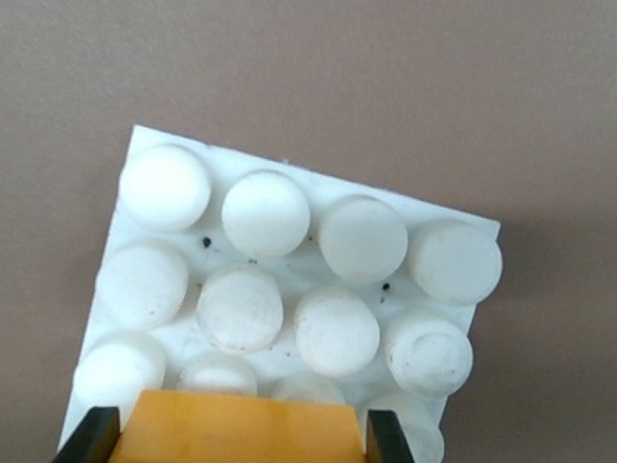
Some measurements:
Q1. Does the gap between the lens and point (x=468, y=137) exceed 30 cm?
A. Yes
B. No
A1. B. No

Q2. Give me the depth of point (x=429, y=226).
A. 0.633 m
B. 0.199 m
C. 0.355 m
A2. B. 0.199 m

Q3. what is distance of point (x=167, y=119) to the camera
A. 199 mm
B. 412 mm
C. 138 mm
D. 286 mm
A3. A. 199 mm

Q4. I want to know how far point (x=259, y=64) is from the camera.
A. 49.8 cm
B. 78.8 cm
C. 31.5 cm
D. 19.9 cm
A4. D. 19.9 cm

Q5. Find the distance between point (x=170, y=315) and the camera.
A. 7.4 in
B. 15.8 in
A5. A. 7.4 in

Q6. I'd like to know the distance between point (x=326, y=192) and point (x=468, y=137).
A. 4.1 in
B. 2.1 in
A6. B. 2.1 in

